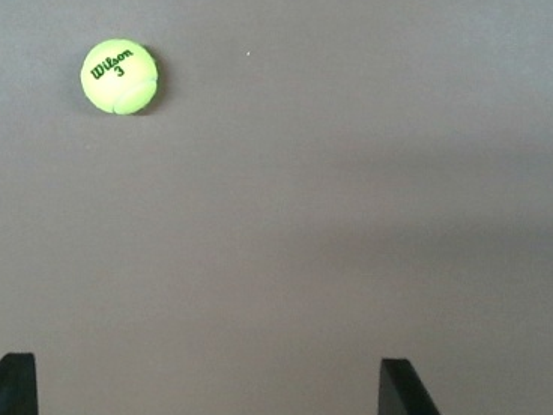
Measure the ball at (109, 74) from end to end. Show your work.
True span ≈ 6.7 cm
Endpoints: (82, 70), (157, 82)
Apparent span = √((157 - 82)² + (82 - 70)²) = 76 px
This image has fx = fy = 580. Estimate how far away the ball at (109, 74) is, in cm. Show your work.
Distance = focal length · true span / apparent span = 580 · 6.7 / 76 = 51.1 cm
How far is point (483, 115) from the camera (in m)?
0.580
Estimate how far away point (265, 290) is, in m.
0.603
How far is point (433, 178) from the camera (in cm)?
58.9
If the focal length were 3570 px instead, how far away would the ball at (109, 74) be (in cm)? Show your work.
Distance = focal length · true span / apparent span = 3570 · 6.7 / 76 = 314.7 cm
